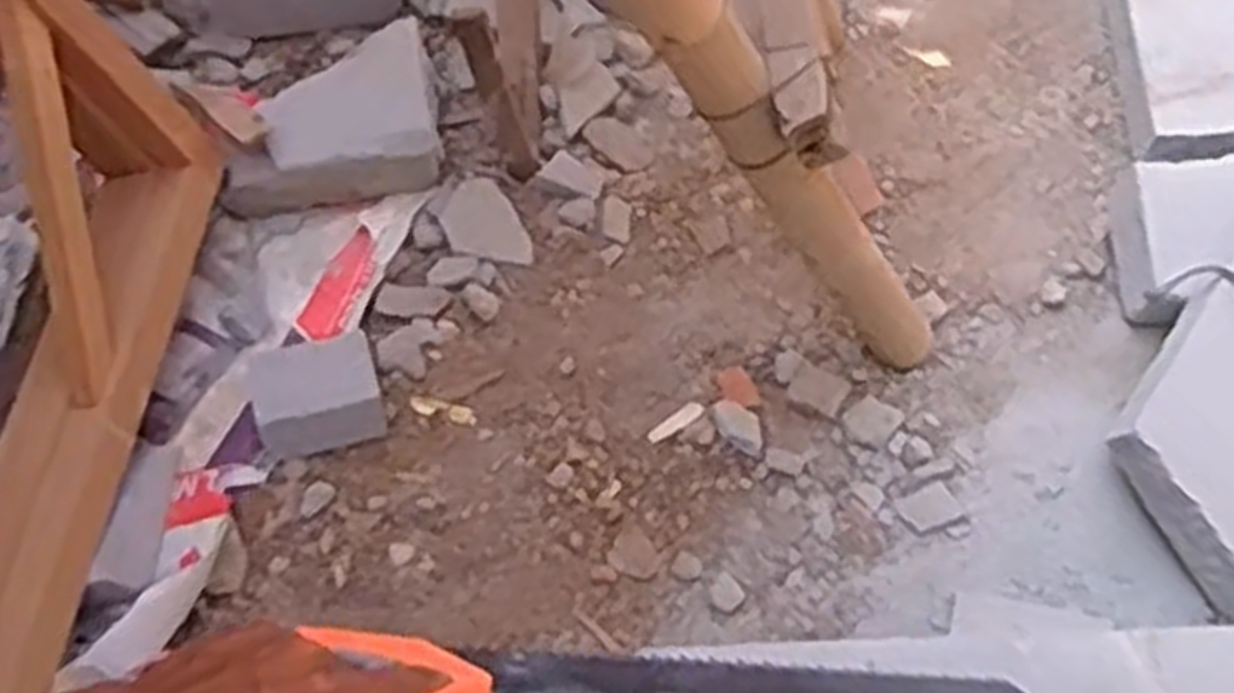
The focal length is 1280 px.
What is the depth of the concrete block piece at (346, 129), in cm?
135.4
